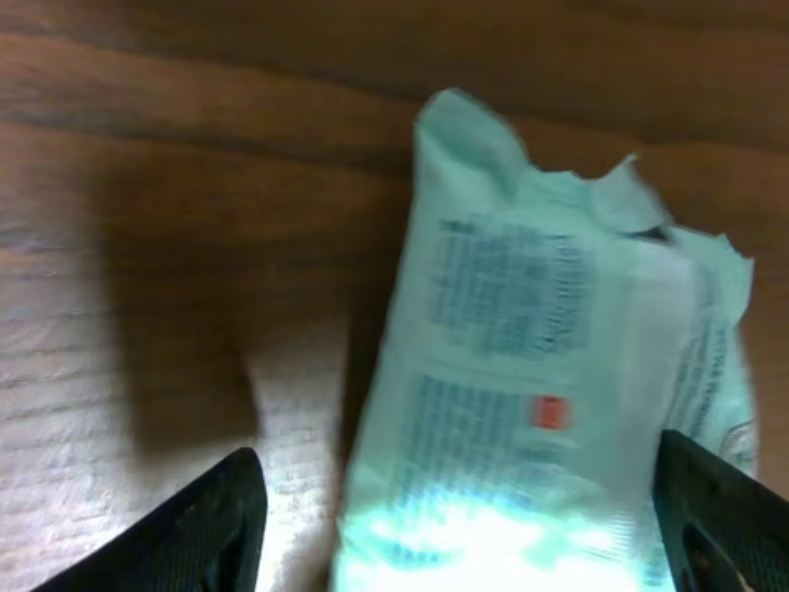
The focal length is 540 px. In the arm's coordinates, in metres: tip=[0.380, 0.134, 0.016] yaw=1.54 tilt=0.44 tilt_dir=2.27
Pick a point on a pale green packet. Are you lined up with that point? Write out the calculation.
Pale green packet: at (549, 379)
Where the gripper would land: (443, 487)
Error right in the picture ≈ 0.019 m
Error up in the picture ≈ 0.020 m
Picture right, in the arm's axes = (cos(yaw), sin(yaw)) = (cos(1.54), sin(1.54)) = (0.031, 1.000)
Picture up, in the arm's axes = (-sin(yaw), cos(yaw)) = (-1.000, 0.031)
Move = error right × picture right + error up × picture up = 0.019 × (0.031, 1.000) + 0.020 × (-1.000, 0.031) = (-0.019, 0.020) m
New position = tip + move = (0.380, 0.134) + (-0.019, 0.020) = (0.361, 0.154) m
Length of the move = √((-0.019)² + 0.020²) = 0.028 m
Lined up (within 0.02 m)? 0.028 ≥ 0.02, so no
